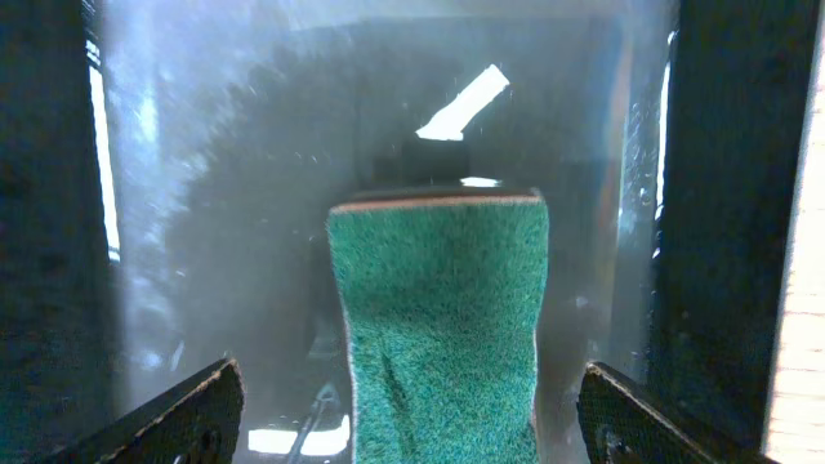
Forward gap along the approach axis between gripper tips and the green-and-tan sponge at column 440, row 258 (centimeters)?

2.0

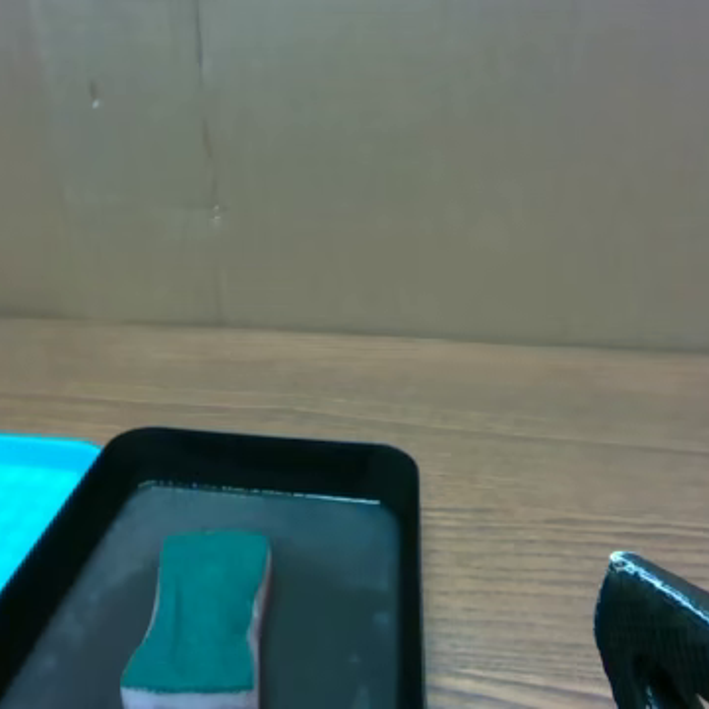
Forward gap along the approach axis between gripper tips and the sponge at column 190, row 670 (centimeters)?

11.1

